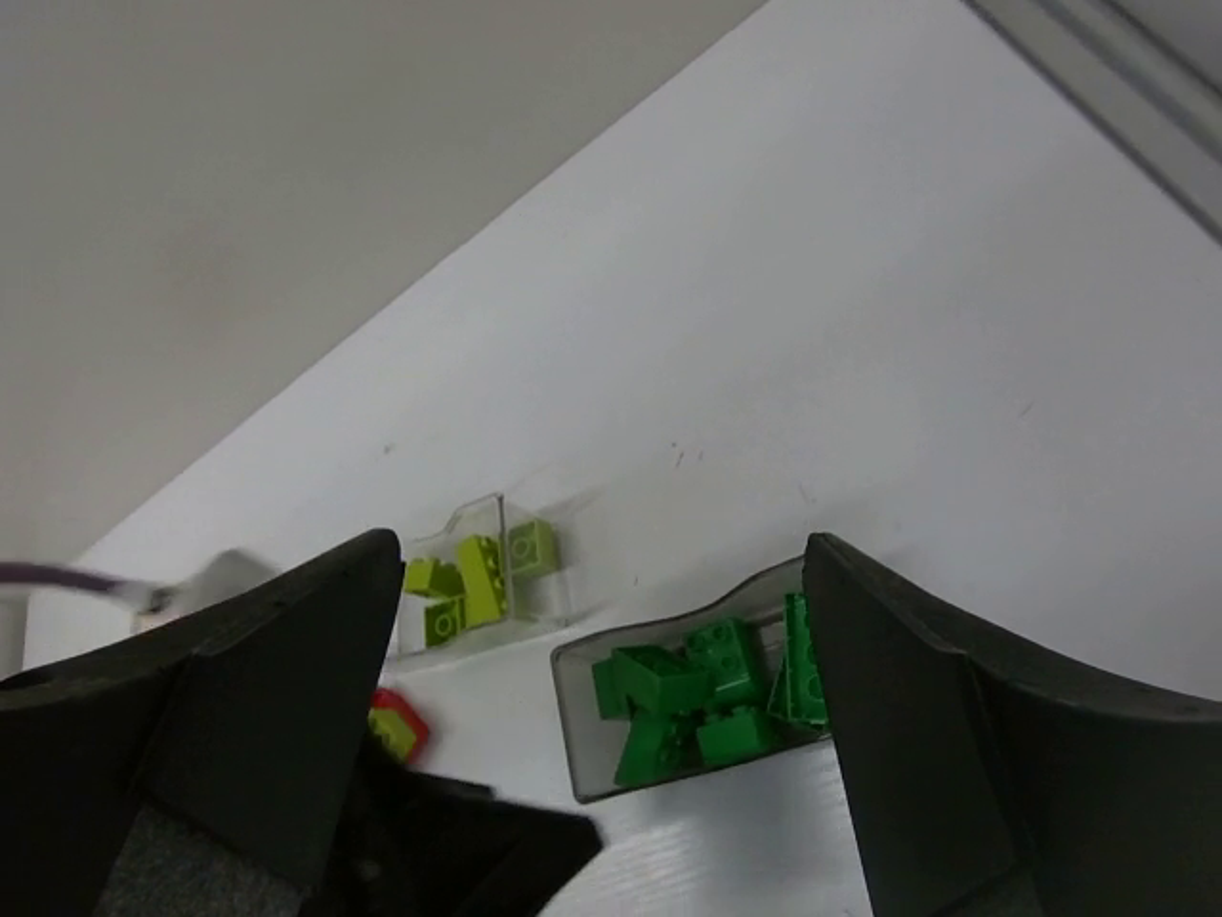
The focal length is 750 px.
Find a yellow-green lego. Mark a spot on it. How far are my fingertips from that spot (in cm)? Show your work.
Where the fingertips would meet: at (598, 549), depth ≈ 14.9 cm
Yellow-green lego: at (478, 554), depth ≈ 48.8 cm
Ahead = object depth - fingertip depth = 48.8 - 14.9 = 33.9 cm
Right of the fingertips ≈ -9.2 cm
Down from the fingertips ≈ 4.7 cm
Total distance = √(ahead² + right² + down²) = √(33.9² + (-9.2)² + 4.7²) = 35.4 cm
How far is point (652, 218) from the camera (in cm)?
55.3
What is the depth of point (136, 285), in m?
0.581
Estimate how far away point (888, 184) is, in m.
0.461
